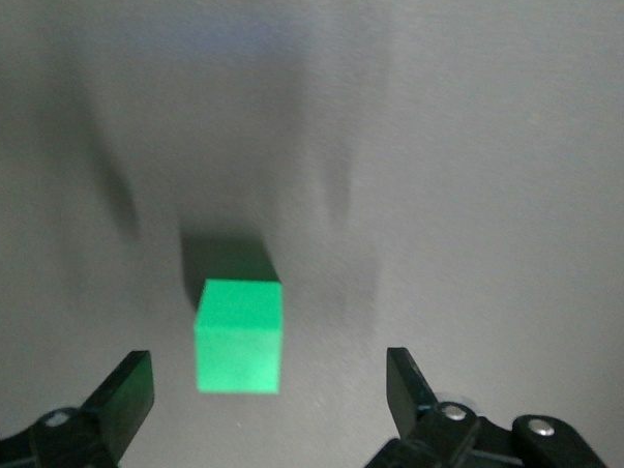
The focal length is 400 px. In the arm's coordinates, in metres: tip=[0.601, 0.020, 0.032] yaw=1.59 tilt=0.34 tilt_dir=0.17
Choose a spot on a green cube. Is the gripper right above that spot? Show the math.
Green cube: at (238, 327)
Spot straight below the gripper: (270, 365)
Error right in the image ≈ -0.013 m
Error up in the image ≈ 0.019 m
Image right, in the arm's axes = (cos(yaw), sin(yaw)) = (cos(1.59), sin(1.59)) = (-0.019, 1.000)
Image up, in the arm's axes = (-sin(yaw), cos(yaw)) = (-1.000, -0.019)
Move = error right × image right + error up × image up = -0.013 × (-0.019, 1.000) + 0.019 × (-1.000, -0.019) = (-0.019, -0.013) m
Target = tip + move = (0.601, 0.020) + (-0.019, -0.013) = (0.582, 0.007) m
Length of the move = √((-0.019)² + (-0.013)²) = 0.023 m
Lined up (within 0.02 m)? 0.023 ≥ 0.02, so no
